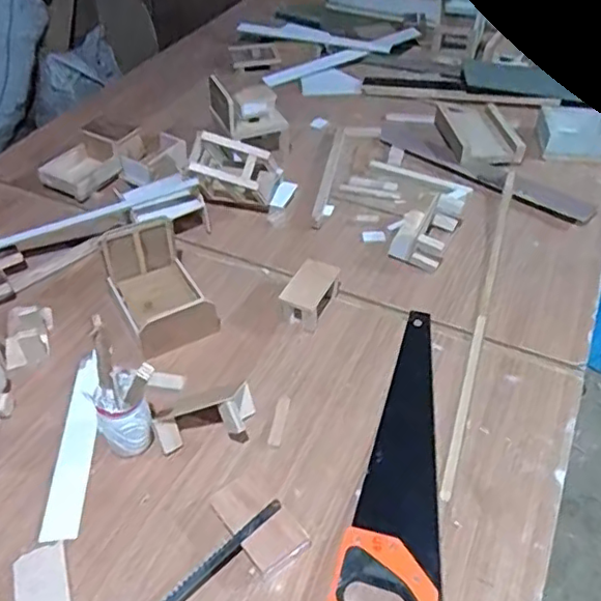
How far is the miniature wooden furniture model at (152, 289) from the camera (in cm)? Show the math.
Edges: (123, 226), (186, 345)
Real span ≈ 20.7 cm
Span in pixels = √((186 − 123)² + (345 − 226)²) = 135 px
Focal length ≈ 620 px
Distance from the camera = focal length × real span / span in pixels = 620 × 20.7 / 135 = 95.1 cm
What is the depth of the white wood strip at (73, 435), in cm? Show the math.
Edges: (93, 351), (49, 542)
Real span ≈ 26.0 cm
Span in pixels = √((93 − 49)² + (542 − 351)²) = 196 px
Distance from the camera = focal length × real span / span in pixels = 620 × 26.0 / 196 = 82.2 cm
